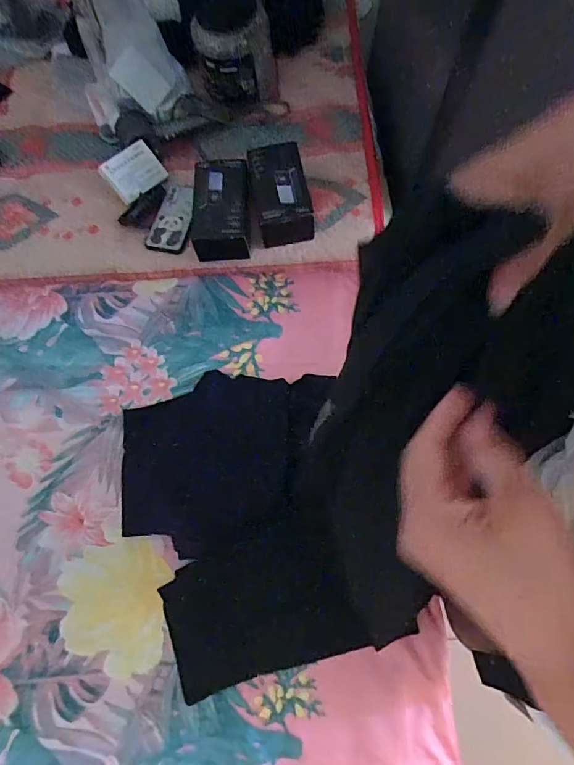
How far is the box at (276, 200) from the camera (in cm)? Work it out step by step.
Edge pixels: (271, 144), (291, 244)
True span ≈ 19.5 cm
Apparent span = √((291 - 271)² + (244 - 144)²) = 102 px
Focal length ≈ 470 px
Depth = focal length × true span / apparent span = 470 × 19.5 / 102 = 89.9 cm
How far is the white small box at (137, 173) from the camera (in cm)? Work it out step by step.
Edge pixels: (111, 187), (156, 156)
True span ≈ 10.9 cm
Apparent span = √((156 - 111)² + (187 - 156)²) = 55 px
Depth = focal length × true span / apparent span = 470 × 10.9 / 55 = 93.1 cm
